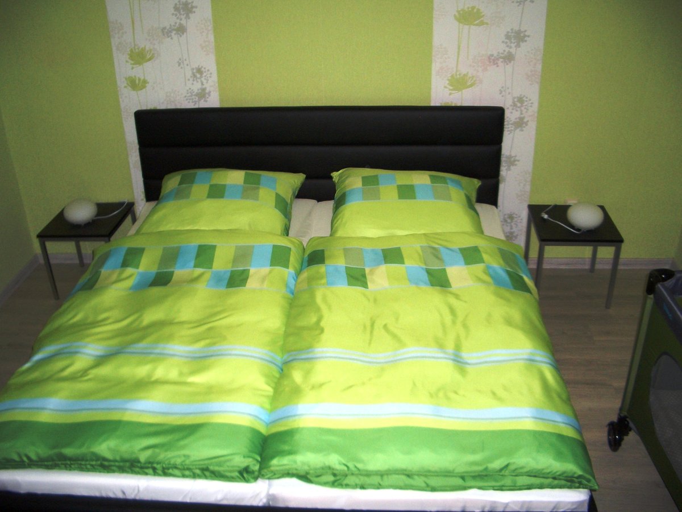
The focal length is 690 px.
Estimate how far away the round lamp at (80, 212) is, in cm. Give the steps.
Endpoints: (62, 212), (97, 212)
Real span ≈ 17.7 cm
Span in pixels = 97 − 62 = 35 px
Distance = focal length × real span ÷ span in pixels = 690 × 17.7 ÷ 35 = 348.9 cm
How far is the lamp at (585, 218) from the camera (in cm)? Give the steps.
Endpoints: (566, 216), (604, 216)
Real span ≈ 18.3 cm
Span in pixels = 604 − 566 = 38 px
Distance = focal length × real span ÷ span in pixels = 690 × 18.3 ÷ 38 = 332.3 cm
